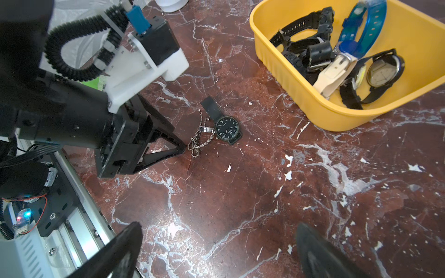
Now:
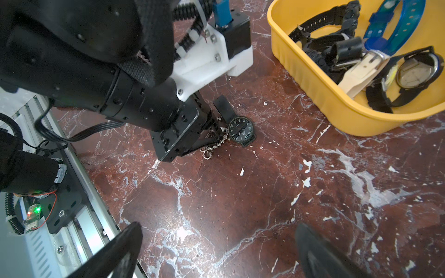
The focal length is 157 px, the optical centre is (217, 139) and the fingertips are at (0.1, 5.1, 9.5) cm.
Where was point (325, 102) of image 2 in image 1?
[303, 101]
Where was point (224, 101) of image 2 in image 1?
[210, 102]
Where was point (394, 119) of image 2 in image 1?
[362, 115]
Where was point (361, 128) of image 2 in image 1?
[336, 124]
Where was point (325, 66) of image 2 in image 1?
[302, 68]
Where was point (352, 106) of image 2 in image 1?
[325, 104]
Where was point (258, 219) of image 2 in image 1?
[244, 212]
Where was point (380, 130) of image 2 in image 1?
[353, 125]
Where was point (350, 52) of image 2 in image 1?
[321, 55]
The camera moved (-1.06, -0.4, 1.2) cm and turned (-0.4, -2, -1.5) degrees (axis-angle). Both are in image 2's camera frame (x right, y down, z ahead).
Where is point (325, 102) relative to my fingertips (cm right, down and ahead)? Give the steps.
Same point in image 1: (303, 101)
Lens distortion: small
With the camera's turn undone = (303, 101) rotated by (0.4, 2, 1.5) degrees = (311, 101)
Disparity in x = 311 − 325 = -14 px
Pixels from centre = 311 − 217 = 94 px
Depth = (focal length × move right − pixels from centre × move ahead) / disparity = (157 × (-1.06) − 94 × 1.2) / (-14) = (-166.42 − 112.8) / (-14) = -279.22 / (-14) = 19.9 cm
Right of the camera ≈ 13.8 cm
Down from the camera ≈ -4.4 cm
From the fingertips = (right, down, depth) − fingertips = (13.8, -4.4, 19.9) − (0.1, 5.1, 9.5) = (13.7, -9.5, 10.4) cm
Would the fingertips close on that exact spot? no
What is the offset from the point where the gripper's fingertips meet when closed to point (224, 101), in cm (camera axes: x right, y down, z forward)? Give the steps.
Same point in image 1: (210, 102)
Lens distortion: small
With the camera's turn undone = (210, 102) rotated by (0.4, 2, 1.5) degrees = (216, 101)
Disparity in x = 216 − 224 = -8 px, too small to triangulate
Depth by eye ≈ 24.9 cm
Right of the camera ≈ 1.1 cm
Down from the camera ≈ -5.7 cm
From the fingertips = (right, down, depth) − fingertips = (1.1, -5.7, 24.9) − (0.1, 5.1, 9.5) = (1.0, -10.8, 15.4) cm
Would the fingertips close on that exact spot? no
